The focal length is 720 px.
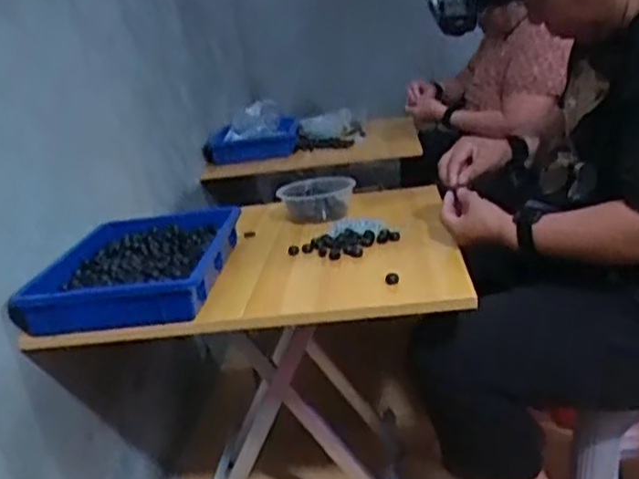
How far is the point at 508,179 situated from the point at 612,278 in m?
0.23

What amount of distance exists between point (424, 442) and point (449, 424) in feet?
1.35

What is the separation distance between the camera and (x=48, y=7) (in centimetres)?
116.8

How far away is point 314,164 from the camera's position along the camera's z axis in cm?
203.0

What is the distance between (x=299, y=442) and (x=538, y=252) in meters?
0.76

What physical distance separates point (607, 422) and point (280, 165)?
1182mm

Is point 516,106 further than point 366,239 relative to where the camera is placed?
Yes

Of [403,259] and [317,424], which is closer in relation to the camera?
[403,259]

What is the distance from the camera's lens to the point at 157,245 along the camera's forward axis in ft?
3.83

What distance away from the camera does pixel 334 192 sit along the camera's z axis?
1.31m

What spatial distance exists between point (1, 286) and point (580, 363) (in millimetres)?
784

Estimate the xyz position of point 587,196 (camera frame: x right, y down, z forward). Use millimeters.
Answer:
(383, -61, 1023)

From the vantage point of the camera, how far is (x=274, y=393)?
47.35 inches

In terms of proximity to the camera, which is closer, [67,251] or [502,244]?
[502,244]

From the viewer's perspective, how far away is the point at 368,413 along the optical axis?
1460 millimetres

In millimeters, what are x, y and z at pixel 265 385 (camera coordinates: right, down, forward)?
(-92, 246, 1208)

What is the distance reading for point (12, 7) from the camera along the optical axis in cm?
102.4

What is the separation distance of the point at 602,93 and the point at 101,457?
94.1cm

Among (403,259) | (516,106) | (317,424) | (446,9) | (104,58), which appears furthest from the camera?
(516,106)

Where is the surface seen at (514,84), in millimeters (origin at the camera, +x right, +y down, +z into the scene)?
(499, -397, 1833)

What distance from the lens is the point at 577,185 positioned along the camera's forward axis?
3.293 ft

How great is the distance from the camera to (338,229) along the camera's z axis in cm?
117.6

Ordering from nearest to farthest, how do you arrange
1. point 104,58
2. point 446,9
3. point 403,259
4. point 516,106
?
point 446,9 < point 403,259 < point 104,58 < point 516,106
